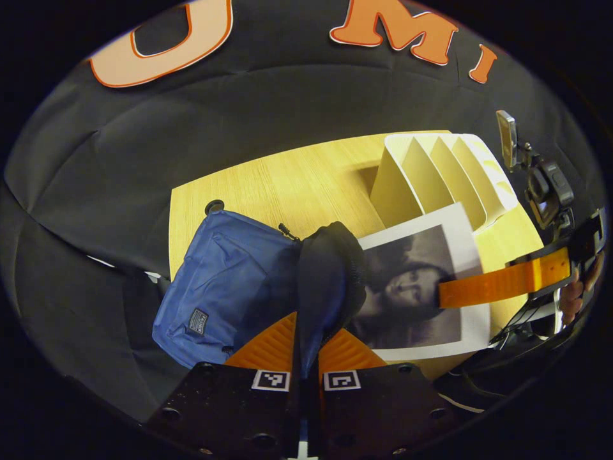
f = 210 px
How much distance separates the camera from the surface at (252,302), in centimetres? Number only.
29.3

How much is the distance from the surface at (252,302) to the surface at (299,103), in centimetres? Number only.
49.0

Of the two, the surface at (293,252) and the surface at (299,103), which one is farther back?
surface at (299,103)

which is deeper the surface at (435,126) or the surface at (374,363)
surface at (435,126)

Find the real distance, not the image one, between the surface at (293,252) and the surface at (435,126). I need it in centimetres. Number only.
70.4

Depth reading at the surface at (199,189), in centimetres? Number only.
51.0

